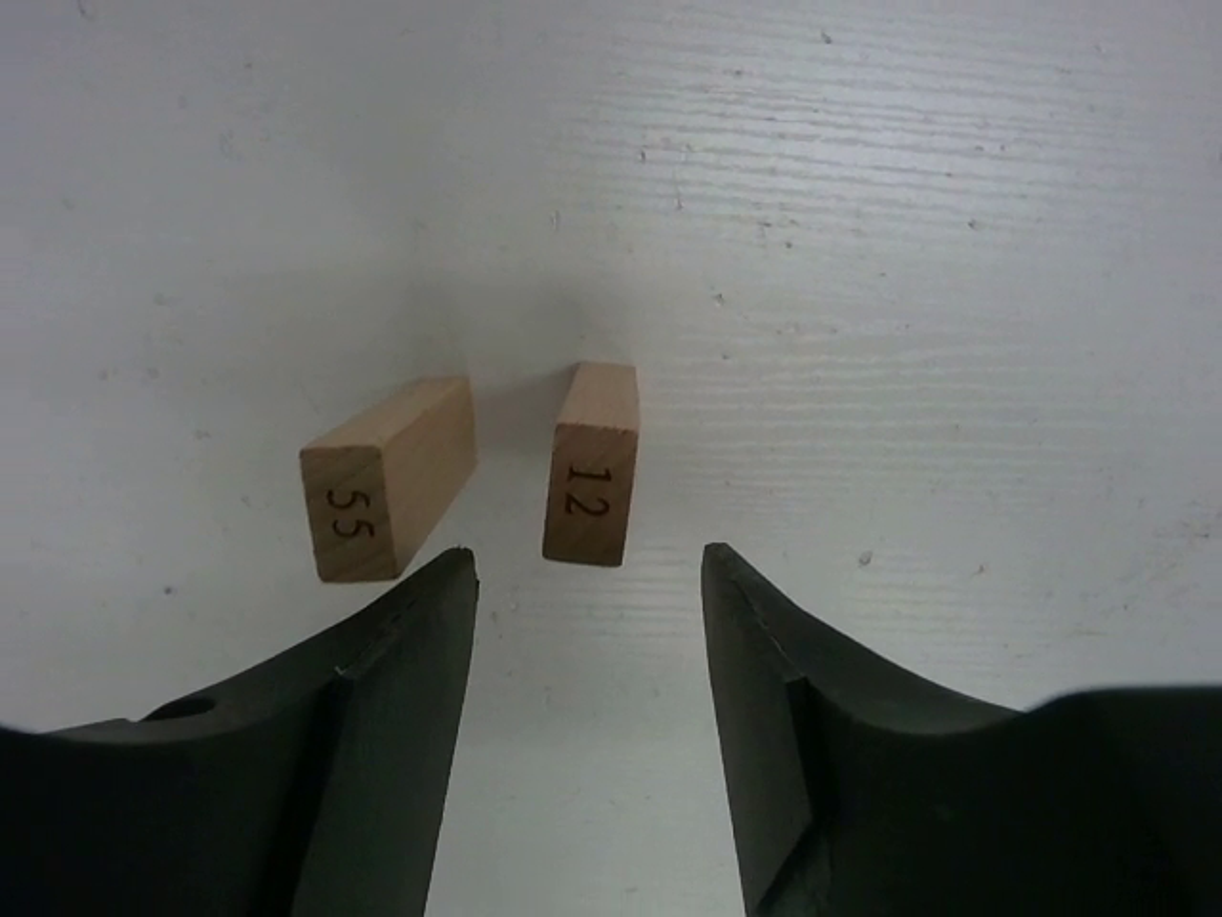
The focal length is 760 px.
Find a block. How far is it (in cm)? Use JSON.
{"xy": [600, 415], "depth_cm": 13.1}
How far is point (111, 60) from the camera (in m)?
0.176
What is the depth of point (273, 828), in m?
0.062
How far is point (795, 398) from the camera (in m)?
0.196
